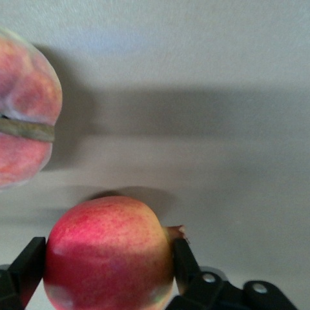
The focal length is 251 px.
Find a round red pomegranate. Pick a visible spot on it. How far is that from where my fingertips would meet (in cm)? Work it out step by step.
Where the fingertips would meet: at (111, 246), depth ~ 16.4 cm
Round red pomegranate: at (110, 253), depth ~ 12.5 cm
Forward = object depth - fingertip depth = 12.5 - 16.4 = -3.9 cm
Right of the fingertips ~ 0.2 cm
Down from the fingertips ~ -1.1 cm
Distance = sqrt(forward**2 + right**2 + down**2) = sqrt((-3.9)**2 + 0.2**2 + (-1.1)**2) = 4.1 cm
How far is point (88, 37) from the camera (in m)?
0.144
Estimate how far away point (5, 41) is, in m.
0.099
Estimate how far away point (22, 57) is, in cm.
10.3
